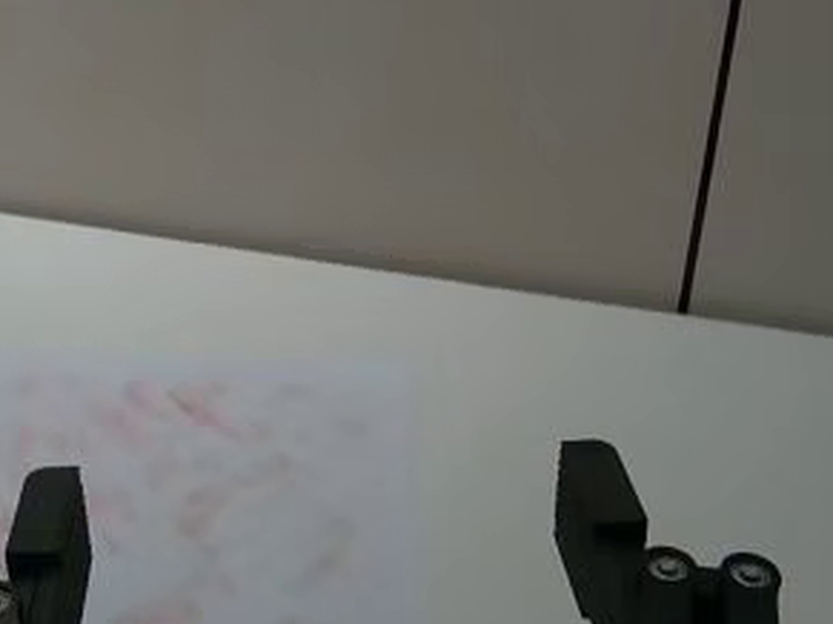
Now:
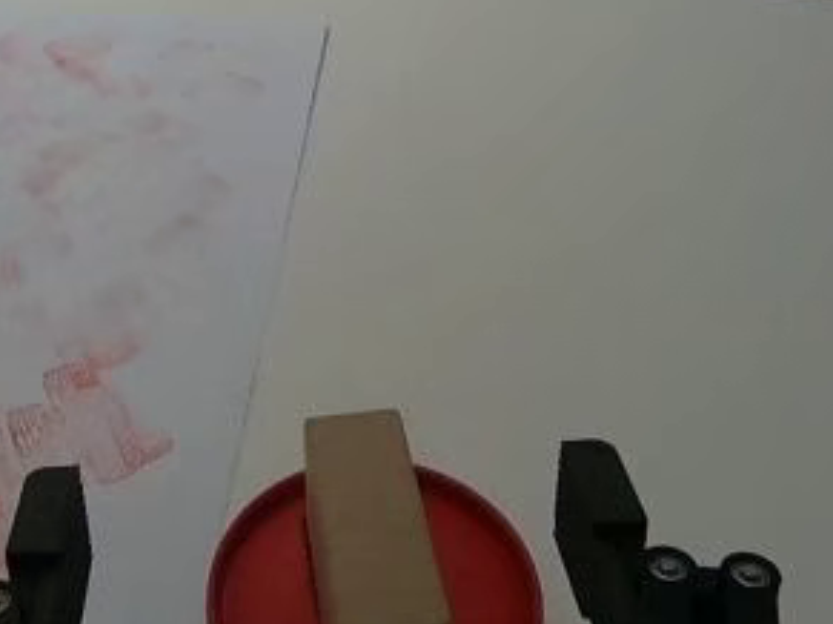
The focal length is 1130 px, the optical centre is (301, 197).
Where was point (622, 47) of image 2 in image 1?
[659, 386]
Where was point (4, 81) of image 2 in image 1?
[142, 427]
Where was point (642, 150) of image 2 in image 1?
[694, 484]
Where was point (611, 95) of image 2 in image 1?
[658, 433]
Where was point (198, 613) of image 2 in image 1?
out of view
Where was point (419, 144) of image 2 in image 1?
[507, 483]
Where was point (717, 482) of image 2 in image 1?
out of view
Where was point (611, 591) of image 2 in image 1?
on the gripper
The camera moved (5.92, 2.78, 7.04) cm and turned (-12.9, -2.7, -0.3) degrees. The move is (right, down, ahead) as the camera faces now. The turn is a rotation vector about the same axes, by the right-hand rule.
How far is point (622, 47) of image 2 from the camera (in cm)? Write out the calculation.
In image 1: (659, 386)
Lens distortion: small
Corrected for the turn = (659, 386) rotated by (12.9, 2.7, 0.3) degrees = (714, 133)
Parallax in x = 714 - 622 = 92 px
Pixels from centre = 714 - 301 = 413 px
Depth = (focal length · move right - pixels from centre · move ahead) / parallax = (1130 · 5.92 - 413 · 7.04) / 92 = (6689.6 - 2907.52) / 92 = 3782.08 / 92 = 41.1 cm
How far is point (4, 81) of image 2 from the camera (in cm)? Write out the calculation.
In image 1: (142, 427)
Lens distortion: small
Corrected for the turn = (142, 427) rotated by (12.9, 2.7, 0.3) degrees = (198, 168)
Parallax in x = 198 - 4 = 194 px
Pixels from centre = 198 - 301 = -103 px
Depth = (focal length · move right - pixels from centre · move ahead) / parallax = (1130 · 5.92 - (-103) · 7.04) / 194 = (6689.6 - (-725.12)) / 194 = 7414.72 / 194 = 38.2 cm
